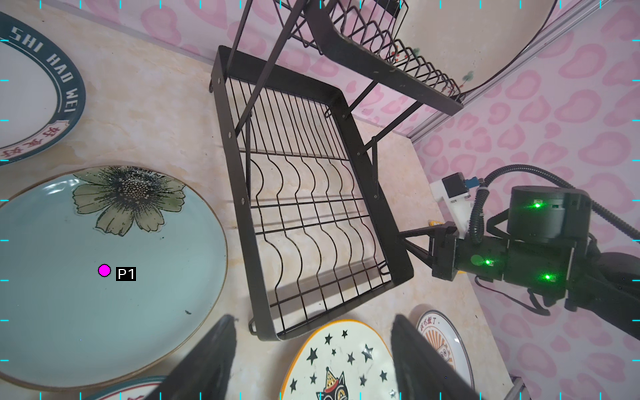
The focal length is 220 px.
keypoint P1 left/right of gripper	left
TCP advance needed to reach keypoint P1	11.5 centimeters
